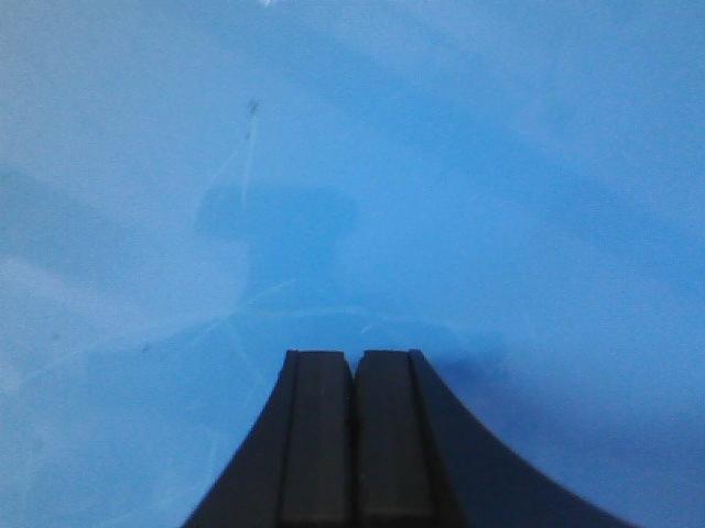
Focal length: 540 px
The glossy blue door at x=353, y=165 has a depth from the camera of 0.143 metres.
The camera's distance to point x=3, y=232 comes out to 0.171 metres.
The distance separating point x=24, y=344 and the glossy blue door at x=353, y=165 is roughly 0.096 metres.
From the look of it, point x=304, y=255 is 0.141 metres from the camera.
The z-distance from the camera to point x=644, y=442 is 0.143 metres.
The photo places point x=418, y=299 at a depth of 0.142 metres.
Seen from the camera, point x=463, y=254 lies at a depth of 0.143 metres.
